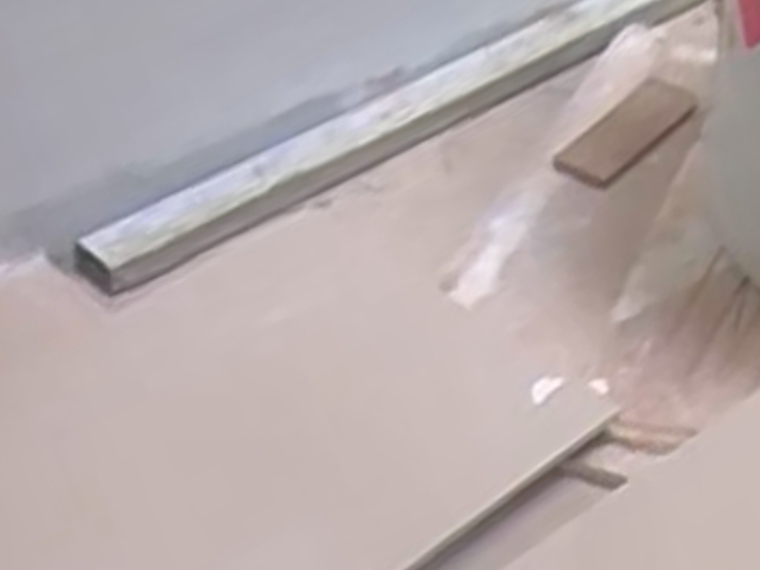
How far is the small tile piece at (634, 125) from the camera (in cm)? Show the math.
Edges: (572, 177), (680, 85)
Actual size ≈ 8.5 cm
Apparent size = √((680 - 572)² + (177 - 85)²) = 142 px
Focal length ≈ 1500 px
Distance = focal length × actual size / apparent size = 1500 × 8.5 / 142 = 89.8 cm
